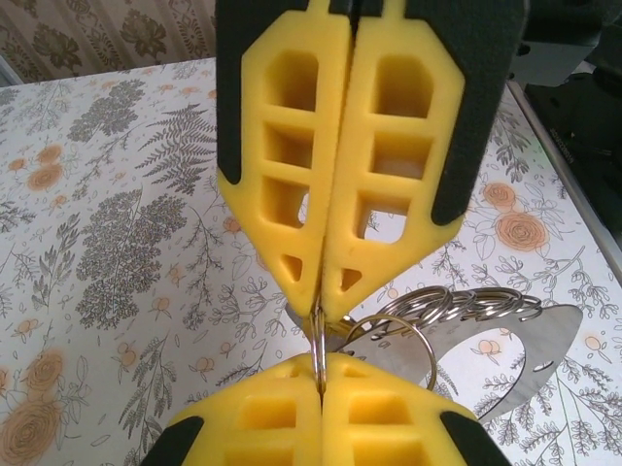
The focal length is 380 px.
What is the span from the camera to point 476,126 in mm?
64

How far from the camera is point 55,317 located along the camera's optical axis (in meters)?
0.317

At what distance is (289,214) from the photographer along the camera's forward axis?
90 millimetres

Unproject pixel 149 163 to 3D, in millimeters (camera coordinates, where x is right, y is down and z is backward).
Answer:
(-184, -78, -420)

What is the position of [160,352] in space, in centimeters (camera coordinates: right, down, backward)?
(-11.7, 9.1, -28.8)

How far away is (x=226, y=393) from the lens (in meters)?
0.072

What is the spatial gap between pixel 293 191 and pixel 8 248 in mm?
413

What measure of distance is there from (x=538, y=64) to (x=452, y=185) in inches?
2.56

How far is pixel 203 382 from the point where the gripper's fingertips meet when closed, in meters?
0.207

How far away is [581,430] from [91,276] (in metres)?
0.387

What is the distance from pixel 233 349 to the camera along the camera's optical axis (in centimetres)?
28.2

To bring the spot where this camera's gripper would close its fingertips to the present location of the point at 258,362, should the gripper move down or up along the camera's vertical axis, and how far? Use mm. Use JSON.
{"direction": "down", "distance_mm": 59}

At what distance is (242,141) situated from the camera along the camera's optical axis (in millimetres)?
77

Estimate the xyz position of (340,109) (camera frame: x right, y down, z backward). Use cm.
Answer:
(0.5, -2.3, -7.0)

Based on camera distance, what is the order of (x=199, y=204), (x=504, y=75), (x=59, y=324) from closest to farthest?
(x=504, y=75) → (x=59, y=324) → (x=199, y=204)

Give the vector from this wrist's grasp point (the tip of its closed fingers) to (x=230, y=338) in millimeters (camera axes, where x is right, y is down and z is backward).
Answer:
(-65, 45, -194)

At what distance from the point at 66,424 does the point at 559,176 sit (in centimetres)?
44.4

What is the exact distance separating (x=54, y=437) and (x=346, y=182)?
1.001 feet

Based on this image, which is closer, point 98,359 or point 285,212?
point 285,212

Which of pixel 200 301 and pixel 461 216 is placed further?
pixel 200 301

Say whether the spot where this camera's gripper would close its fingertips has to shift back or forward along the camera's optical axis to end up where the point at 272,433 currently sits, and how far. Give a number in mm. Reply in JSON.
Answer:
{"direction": "back", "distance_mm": 34}

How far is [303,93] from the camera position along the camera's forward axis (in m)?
0.080

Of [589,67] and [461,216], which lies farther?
[589,67]

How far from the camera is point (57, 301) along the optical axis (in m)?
0.327

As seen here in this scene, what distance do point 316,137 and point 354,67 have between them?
0.046 feet

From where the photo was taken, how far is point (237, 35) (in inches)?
2.78

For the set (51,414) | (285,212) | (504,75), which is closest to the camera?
(504,75)
